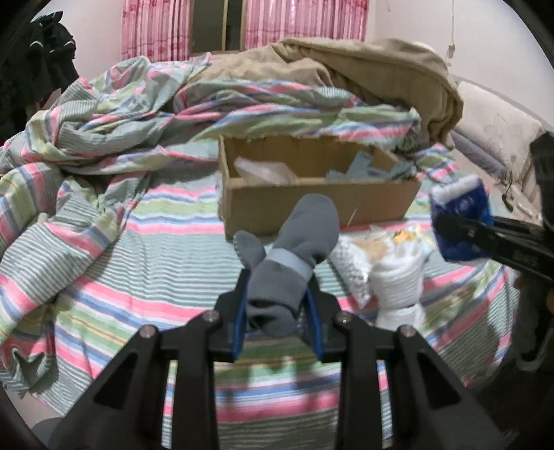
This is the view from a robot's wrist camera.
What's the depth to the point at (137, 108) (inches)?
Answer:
10.9 in
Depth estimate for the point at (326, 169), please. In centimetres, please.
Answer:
32.2 cm
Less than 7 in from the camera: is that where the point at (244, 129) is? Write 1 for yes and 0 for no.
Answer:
0
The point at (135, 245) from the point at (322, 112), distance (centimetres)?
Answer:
36.5 cm
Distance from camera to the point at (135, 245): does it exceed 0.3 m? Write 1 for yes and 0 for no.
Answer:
0
